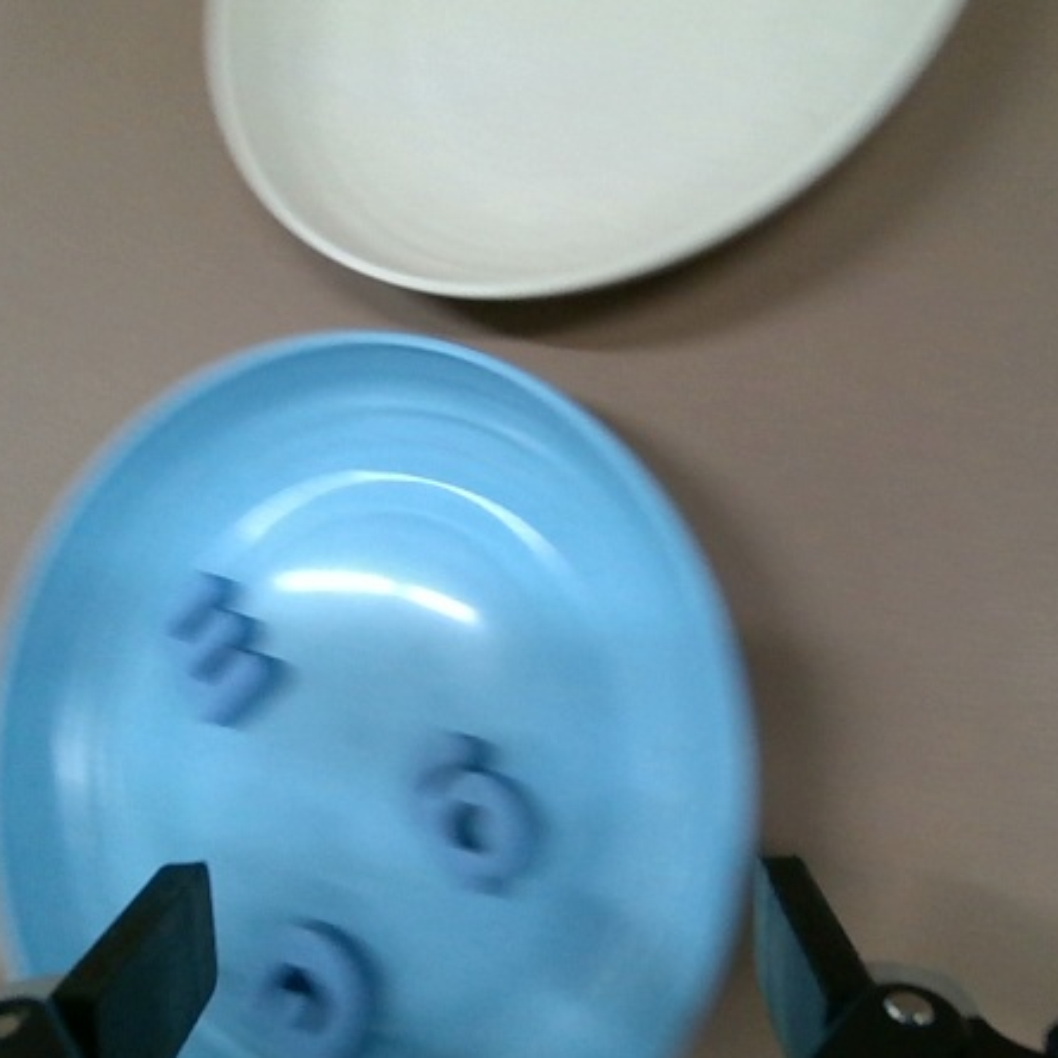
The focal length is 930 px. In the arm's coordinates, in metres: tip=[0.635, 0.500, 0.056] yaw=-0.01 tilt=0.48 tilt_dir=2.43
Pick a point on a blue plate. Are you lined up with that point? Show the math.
Blue plate: pixel (368, 639)
Going straight down, the gripper lands at: (576, 838)
Gap right in the picture ≈ -0.054 m
Gap up in the picture ≈ 0.046 m
Picture right, in the arm's axes = (cos(yaw), sin(yaw)) = (cos(-0.01), sin(-0.01)) = (1.000, -0.010)
Picture up, in the arm's axes = (-sin(yaw), cos(yaw)) = (0.010, 1.000)
Move = gap right · picture right + gap up · picture up = -0.054 · (1.000, -0.010) + 0.046 · (0.010, 1.000) = (-0.054, 0.047) m
New position = tip + move = (0.635, 0.500) + (-0.054, 0.047) = (0.581, 0.547) m
Distance to move = √((-0.054)² + 0.047²) = 0.072 m
Lined up (within 0.02 m)? 0.072 ≥ 0.02, so no
